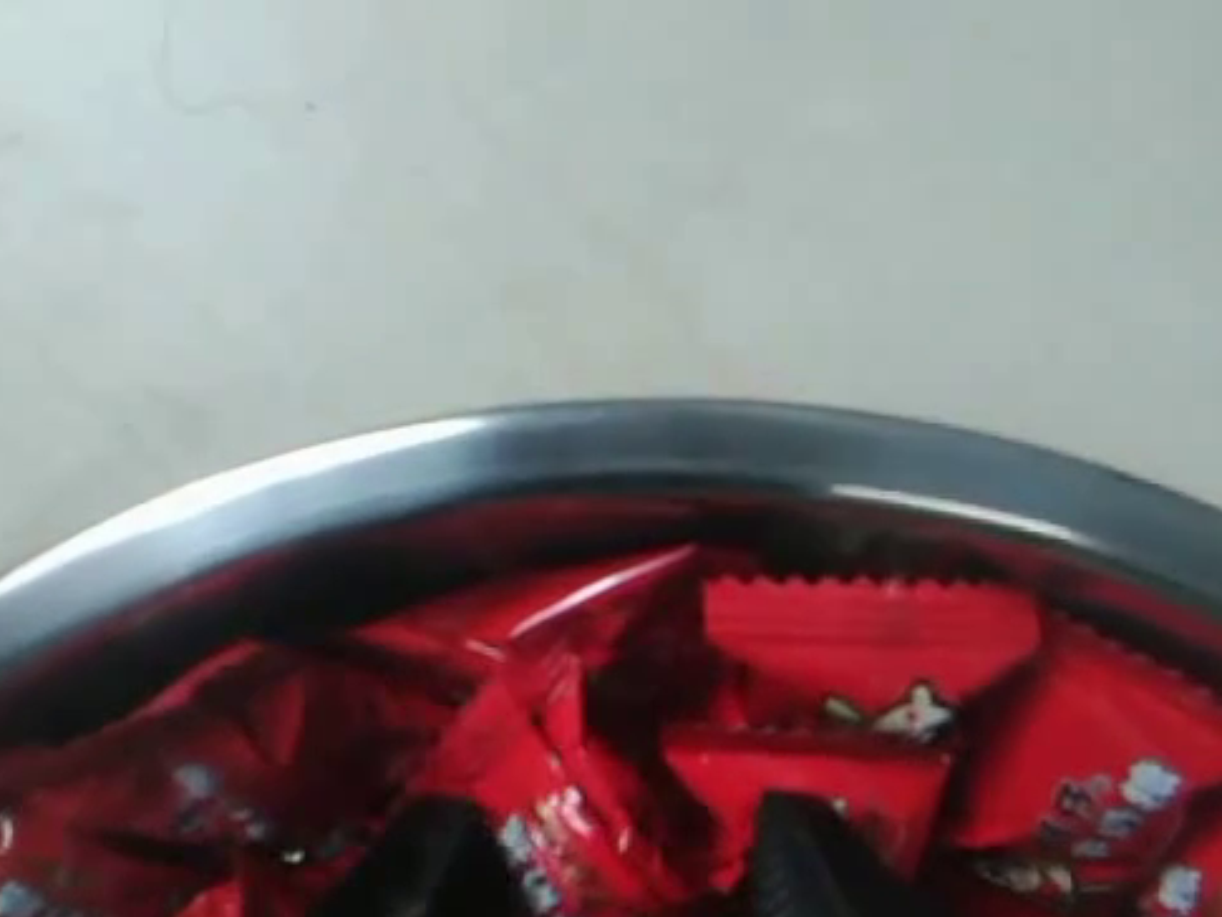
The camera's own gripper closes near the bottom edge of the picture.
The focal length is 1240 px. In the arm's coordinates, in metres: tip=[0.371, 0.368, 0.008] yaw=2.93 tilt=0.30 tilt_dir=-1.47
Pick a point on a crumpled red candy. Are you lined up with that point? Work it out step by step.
Crumpled red candy: at (580, 817)
Spot straight below the gripper: (617, 880)
Gap right in the picture ≈ -0.002 m
Gap up in the picture ≈ 0.009 m
Picture right, in the arm's axes = (cos(yaw), sin(yaw)) = (cos(2.93), sin(2.93)) = (-0.978, 0.210)
Picture up, in the arm's axes = (-sin(yaw), cos(yaw)) = (-0.210, -0.978)
Move = gap right * picture right + gap up * picture up = -0.002 * (-0.978, 0.210) + 0.009 * (-0.210, -0.978) = (0.000, -0.009) m
Target = tip + move = (0.371, 0.368) + (0.000, -0.009) = (0.371, 0.359) m
Length of the move = sqrt(0.000^2 + (-0.009)^2) = 0.009 m
Lined up (within 0.02 m)? 0.009 < 0.02, so yes
